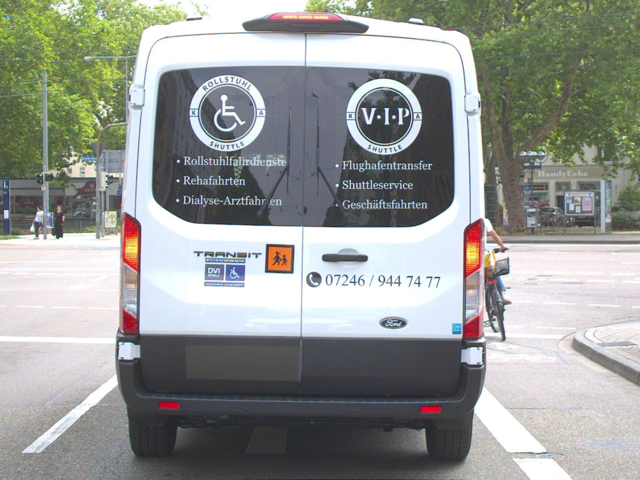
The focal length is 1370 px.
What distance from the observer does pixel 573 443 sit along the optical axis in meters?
8.94

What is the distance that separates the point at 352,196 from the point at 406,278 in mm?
509

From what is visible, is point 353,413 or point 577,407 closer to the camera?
point 353,413

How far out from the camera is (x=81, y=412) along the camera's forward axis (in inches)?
397

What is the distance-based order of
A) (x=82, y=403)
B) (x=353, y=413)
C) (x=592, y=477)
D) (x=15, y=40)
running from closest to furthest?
1. (x=353, y=413)
2. (x=592, y=477)
3. (x=82, y=403)
4. (x=15, y=40)

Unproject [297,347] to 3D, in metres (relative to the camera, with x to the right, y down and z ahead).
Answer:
(-0.11, 0.55, 7.06)

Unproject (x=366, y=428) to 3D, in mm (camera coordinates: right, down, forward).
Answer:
(276, 1112, 8160)

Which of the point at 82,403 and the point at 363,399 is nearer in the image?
the point at 363,399

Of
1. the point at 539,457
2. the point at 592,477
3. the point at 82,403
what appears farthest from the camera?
the point at 82,403

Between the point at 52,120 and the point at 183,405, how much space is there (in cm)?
7386

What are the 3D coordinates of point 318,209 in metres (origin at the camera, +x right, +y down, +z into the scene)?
(-0.01, -0.16, 7.07)

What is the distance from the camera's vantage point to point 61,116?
252 feet

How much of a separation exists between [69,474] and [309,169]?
7.33ft

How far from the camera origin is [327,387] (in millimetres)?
7102

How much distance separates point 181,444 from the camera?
805 centimetres

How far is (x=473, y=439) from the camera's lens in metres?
7.90

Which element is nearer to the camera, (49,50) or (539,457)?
(539,457)

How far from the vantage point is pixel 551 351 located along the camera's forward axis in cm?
1503

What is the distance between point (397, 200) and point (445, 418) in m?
1.15

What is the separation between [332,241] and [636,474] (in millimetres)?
2379

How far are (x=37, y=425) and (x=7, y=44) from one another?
231ft

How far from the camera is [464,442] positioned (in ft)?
25.8

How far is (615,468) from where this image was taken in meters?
8.15
